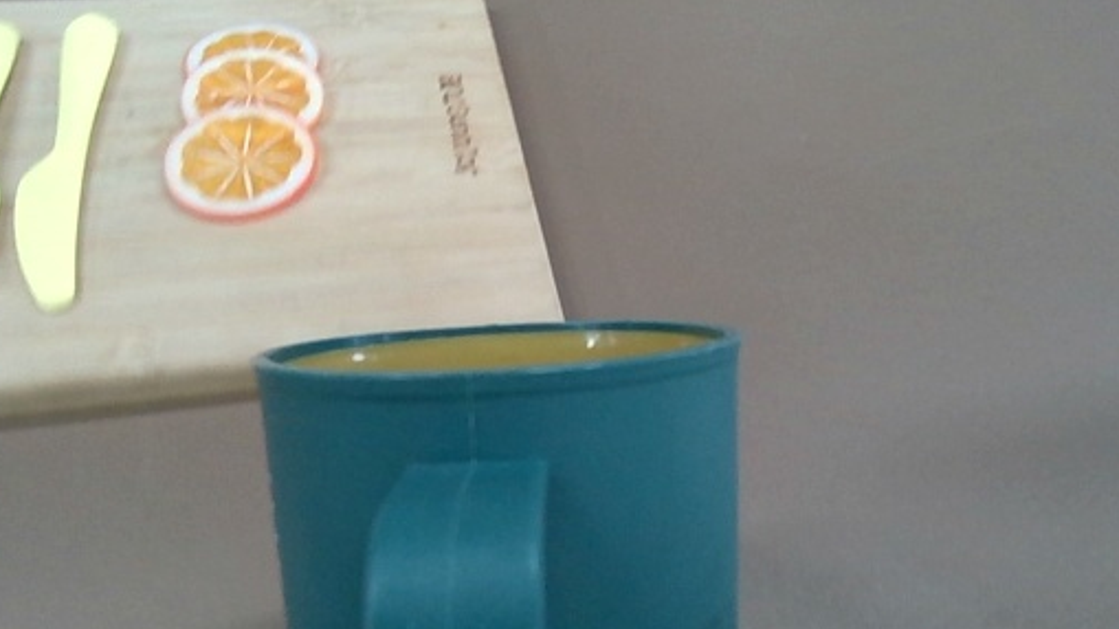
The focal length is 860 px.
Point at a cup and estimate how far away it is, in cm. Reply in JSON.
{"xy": [504, 502], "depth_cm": 10.2}
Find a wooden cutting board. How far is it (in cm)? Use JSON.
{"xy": [416, 227], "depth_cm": 31.8}
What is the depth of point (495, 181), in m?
0.337
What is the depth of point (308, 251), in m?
0.307
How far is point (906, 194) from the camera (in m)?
0.373
